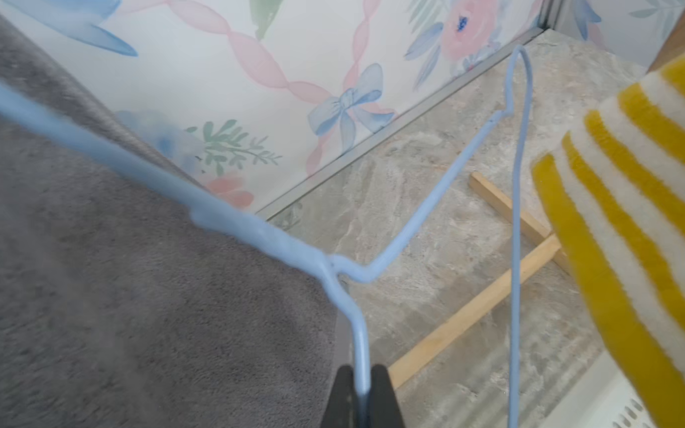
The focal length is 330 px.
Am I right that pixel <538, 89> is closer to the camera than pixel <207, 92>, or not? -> no
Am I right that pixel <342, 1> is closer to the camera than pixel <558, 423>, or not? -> no
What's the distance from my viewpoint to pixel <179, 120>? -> 15.4 inches
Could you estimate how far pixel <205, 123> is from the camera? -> 16.1 inches
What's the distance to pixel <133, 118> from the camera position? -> 14.2 inches
